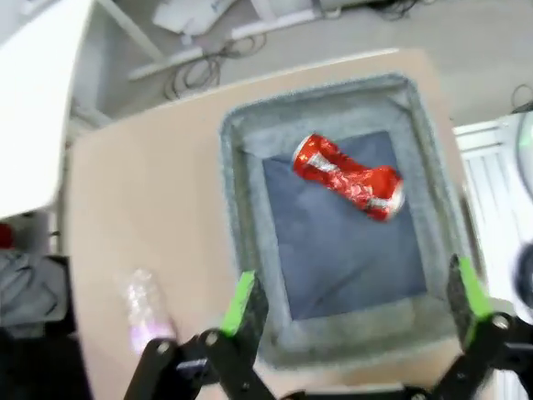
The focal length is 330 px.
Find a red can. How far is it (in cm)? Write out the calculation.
Position in the image: (349, 179)
Endpoints: (299, 145), (402, 204)
Span in pixels = sqrt((402 - 299)^2 + (204 - 145)^2) = 119 px
True span: about 12.8 cm
Distance = focal length * true span / span in pixels = 330 * 12.8 / 119 = 35.5 cm
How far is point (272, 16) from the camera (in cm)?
149.2
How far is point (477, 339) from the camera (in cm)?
8.0
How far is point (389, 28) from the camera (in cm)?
137.7
